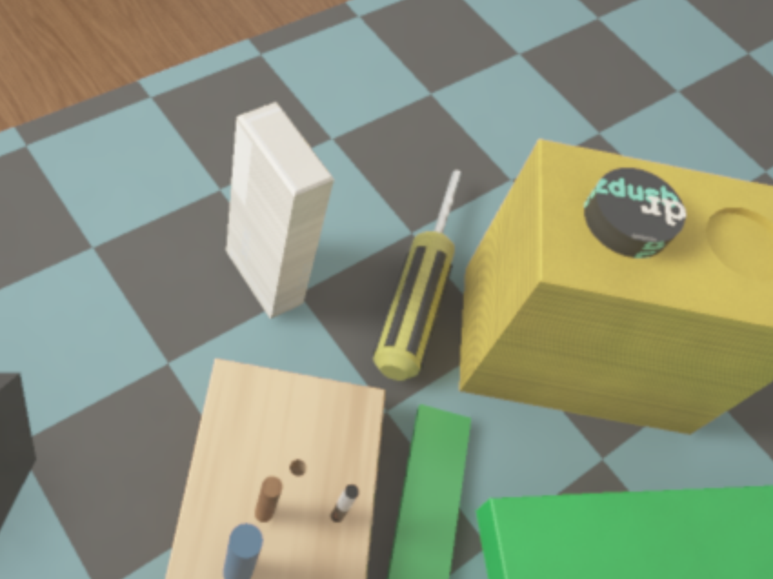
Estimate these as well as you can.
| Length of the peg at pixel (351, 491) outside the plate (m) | 0.024 meters |
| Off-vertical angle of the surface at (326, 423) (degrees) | 90 degrees |
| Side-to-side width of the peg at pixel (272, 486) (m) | 0.005 meters |
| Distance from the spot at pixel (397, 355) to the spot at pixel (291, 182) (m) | 0.071 meters |
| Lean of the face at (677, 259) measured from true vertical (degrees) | 90 degrees |
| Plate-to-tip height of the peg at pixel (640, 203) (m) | 0.008 meters |
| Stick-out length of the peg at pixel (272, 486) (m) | 0.025 meters |
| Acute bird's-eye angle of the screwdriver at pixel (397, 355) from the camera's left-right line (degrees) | 74 degrees |
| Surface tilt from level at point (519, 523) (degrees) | 0 degrees |
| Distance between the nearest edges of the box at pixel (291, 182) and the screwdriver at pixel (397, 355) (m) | 0.028 meters |
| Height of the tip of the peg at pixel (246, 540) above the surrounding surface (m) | 0.037 meters |
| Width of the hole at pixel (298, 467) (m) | 0.005 meters |
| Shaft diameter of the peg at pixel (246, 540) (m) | 0.008 meters |
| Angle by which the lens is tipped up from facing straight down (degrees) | 33 degrees |
